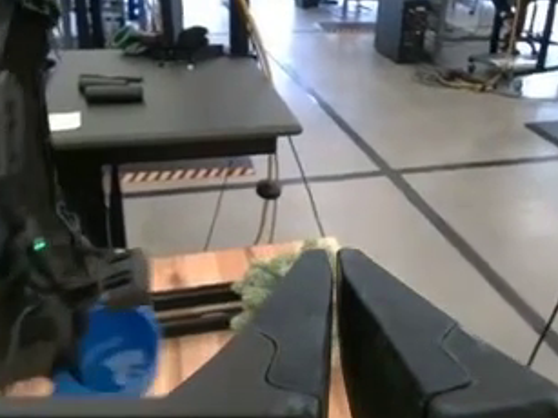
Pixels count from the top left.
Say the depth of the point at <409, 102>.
About 4.24 m.
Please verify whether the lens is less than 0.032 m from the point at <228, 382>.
No
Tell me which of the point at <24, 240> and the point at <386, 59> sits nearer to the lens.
The point at <24, 240> is closer to the camera.
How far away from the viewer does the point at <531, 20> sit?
About 4.96 m from the camera.
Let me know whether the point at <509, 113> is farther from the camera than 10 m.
No
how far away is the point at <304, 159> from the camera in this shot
Estimated at 3.36 m.
